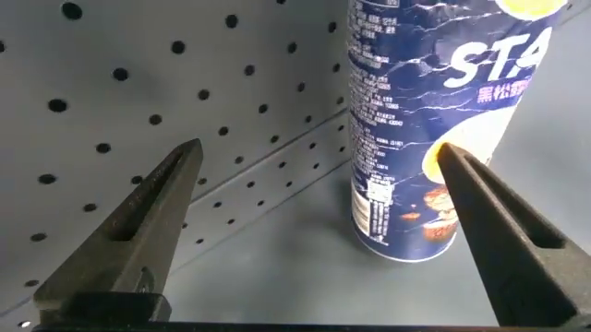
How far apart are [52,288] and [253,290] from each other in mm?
137

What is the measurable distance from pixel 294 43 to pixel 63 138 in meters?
0.106

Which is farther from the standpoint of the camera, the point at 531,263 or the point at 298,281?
the point at 298,281

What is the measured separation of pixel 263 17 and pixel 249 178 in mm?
94

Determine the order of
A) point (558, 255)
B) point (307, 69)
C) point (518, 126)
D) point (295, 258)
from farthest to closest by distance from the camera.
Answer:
point (518, 126) > point (295, 258) > point (307, 69) > point (558, 255)

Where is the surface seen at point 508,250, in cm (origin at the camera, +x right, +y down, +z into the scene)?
(6.0, 2.3, 8.4)

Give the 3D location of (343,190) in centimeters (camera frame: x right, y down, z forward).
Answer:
(3.6, 1.6, 22.5)

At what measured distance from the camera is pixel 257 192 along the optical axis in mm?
201

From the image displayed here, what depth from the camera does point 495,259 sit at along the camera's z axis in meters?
0.089

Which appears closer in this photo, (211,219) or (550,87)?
(211,219)

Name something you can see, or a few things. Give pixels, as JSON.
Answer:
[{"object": "can", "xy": [416, 129]}]

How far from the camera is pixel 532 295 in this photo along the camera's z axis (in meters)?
0.075

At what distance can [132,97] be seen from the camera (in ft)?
0.393

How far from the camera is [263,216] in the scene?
220 mm

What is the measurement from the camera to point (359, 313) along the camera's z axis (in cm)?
17.5

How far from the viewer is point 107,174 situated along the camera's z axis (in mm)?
135

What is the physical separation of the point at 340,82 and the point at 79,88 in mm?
128

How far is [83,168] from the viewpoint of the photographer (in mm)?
127
